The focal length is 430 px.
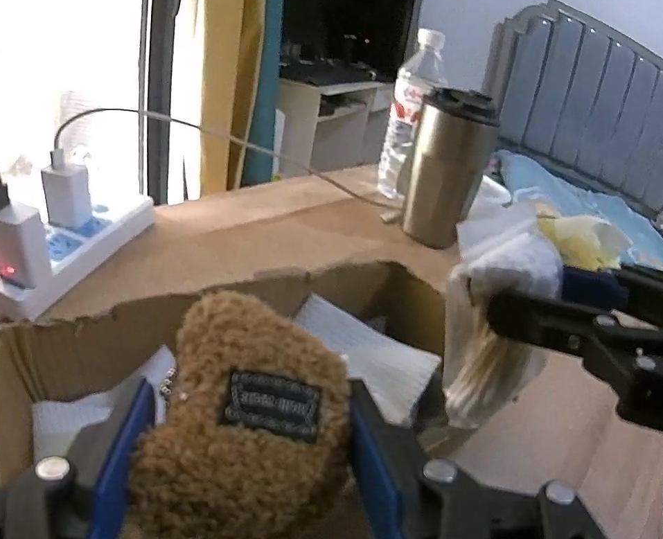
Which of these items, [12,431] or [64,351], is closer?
[12,431]

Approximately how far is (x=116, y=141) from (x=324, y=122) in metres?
0.76

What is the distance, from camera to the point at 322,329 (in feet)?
0.88

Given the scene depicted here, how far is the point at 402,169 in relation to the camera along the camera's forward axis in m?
0.50

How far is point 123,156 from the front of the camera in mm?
1329

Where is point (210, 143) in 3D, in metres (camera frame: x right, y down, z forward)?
(-0.288, -0.314, 0.987)

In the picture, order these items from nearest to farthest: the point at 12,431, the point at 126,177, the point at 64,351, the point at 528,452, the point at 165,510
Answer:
the point at 165,510
the point at 12,431
the point at 64,351
the point at 528,452
the point at 126,177

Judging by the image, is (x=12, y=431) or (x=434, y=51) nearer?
(x=12, y=431)

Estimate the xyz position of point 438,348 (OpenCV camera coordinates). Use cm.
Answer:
(7.4, 5.3, 28.0)

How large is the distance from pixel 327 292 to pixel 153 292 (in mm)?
149

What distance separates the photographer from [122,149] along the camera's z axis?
131.5cm

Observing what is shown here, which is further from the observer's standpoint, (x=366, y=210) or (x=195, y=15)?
(x=195, y=15)

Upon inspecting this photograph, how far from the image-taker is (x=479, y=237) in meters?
0.17

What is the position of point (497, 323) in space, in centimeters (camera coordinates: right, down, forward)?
(6.6, 2.0, 15.8)

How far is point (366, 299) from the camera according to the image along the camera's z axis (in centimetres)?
30.3

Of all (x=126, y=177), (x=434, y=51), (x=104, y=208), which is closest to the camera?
(x=104, y=208)

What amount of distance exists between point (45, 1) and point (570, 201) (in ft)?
7.09

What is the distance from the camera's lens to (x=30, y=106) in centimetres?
127.8

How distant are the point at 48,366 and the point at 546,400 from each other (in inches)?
14.36

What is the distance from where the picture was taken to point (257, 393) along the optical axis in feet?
0.33

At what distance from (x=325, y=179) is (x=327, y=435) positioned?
504mm

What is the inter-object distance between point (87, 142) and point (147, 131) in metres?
0.60

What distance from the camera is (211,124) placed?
0.96 metres
